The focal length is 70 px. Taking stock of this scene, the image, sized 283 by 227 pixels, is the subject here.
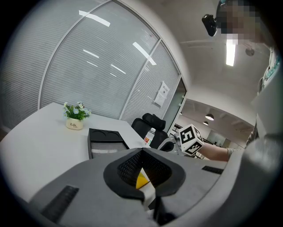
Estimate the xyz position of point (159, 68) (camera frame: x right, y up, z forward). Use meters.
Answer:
(0.347, 0.869, 1.119)

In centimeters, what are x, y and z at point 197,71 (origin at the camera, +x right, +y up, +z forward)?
(252.2, 189.4, 217.9)

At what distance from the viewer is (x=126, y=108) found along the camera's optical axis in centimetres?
101.3

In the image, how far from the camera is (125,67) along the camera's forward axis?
0.780 meters

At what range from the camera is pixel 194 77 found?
2.232 meters

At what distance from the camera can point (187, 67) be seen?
167.0 centimetres

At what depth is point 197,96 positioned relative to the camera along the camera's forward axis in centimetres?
203.9

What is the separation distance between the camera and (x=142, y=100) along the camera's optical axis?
3.773 feet

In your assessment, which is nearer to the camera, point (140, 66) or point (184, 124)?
point (140, 66)

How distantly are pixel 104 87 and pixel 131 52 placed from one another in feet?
1.991

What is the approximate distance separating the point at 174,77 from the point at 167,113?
137.9cm

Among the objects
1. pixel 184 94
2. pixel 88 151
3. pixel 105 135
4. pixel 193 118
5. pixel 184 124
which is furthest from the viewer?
pixel 184 124

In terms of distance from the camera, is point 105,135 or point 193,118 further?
point 193,118

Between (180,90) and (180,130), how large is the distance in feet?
8.927

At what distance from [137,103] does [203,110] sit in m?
5.004

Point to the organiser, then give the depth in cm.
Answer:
[106,137], 34.8 cm

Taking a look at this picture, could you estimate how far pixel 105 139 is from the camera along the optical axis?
13.27 inches

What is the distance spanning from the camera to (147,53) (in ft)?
2.824
